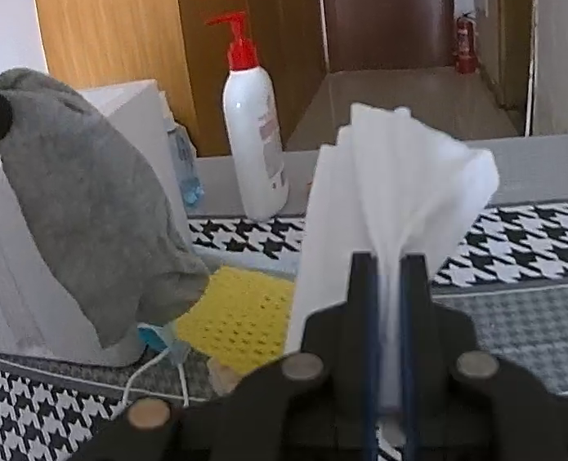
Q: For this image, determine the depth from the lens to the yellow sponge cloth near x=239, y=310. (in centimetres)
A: The camera is 31.0 centimetres from the yellow sponge cloth near x=239, y=310.
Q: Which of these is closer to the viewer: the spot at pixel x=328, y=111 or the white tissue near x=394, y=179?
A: The white tissue near x=394, y=179 is closer to the camera.
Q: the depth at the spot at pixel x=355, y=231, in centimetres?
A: About 14.1 centimetres.
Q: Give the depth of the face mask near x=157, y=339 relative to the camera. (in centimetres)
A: I'd say 32.5 centimetres.
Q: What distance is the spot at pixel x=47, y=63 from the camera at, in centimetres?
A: 162.9 centimetres or so.
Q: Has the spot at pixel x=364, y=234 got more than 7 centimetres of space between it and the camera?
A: yes
